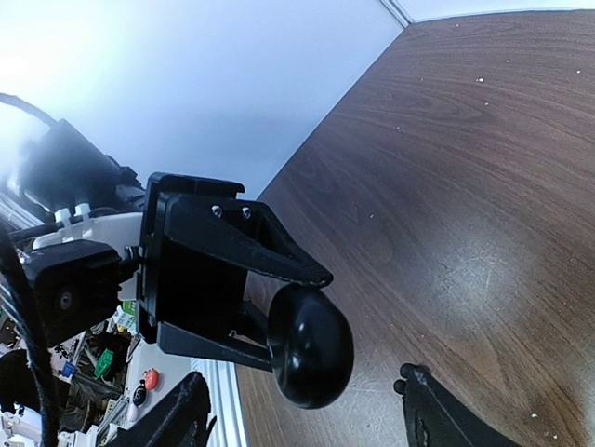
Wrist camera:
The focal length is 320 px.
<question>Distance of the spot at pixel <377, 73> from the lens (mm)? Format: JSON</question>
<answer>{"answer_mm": 597}</answer>
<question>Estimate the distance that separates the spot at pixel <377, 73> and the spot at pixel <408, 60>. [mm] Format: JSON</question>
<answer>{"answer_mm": 85}</answer>
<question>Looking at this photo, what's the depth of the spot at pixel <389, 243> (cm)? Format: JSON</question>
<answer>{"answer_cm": 33.1}</answer>
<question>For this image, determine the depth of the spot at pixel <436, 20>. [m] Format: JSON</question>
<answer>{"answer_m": 0.536}</answer>
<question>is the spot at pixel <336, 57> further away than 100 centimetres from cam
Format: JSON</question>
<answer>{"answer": false}</answer>
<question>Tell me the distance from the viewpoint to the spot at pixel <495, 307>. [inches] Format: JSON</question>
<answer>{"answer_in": 8.0}</answer>
